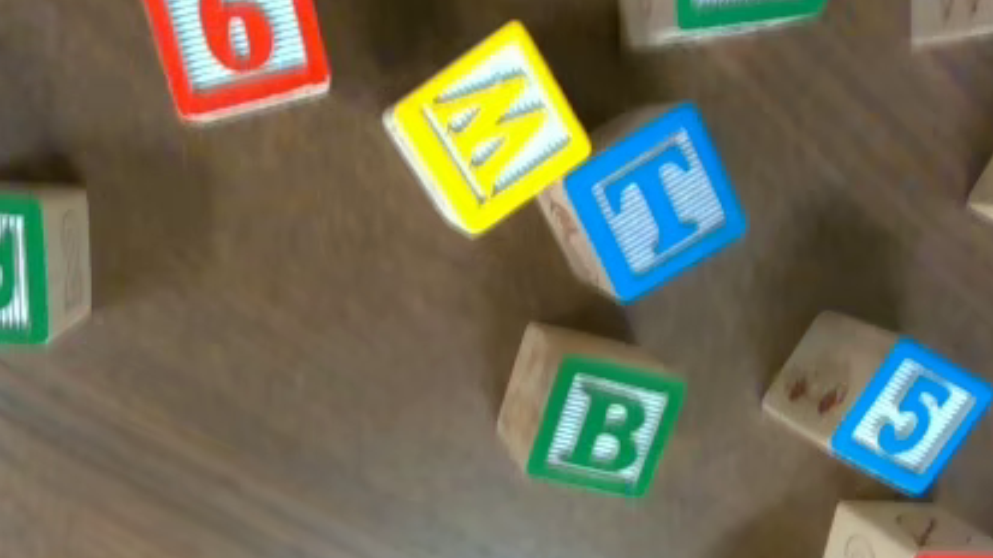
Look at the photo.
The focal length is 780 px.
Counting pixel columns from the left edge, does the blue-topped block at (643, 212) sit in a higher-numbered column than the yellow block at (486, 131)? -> Yes.
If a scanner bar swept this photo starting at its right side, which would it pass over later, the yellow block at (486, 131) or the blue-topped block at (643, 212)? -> The yellow block.
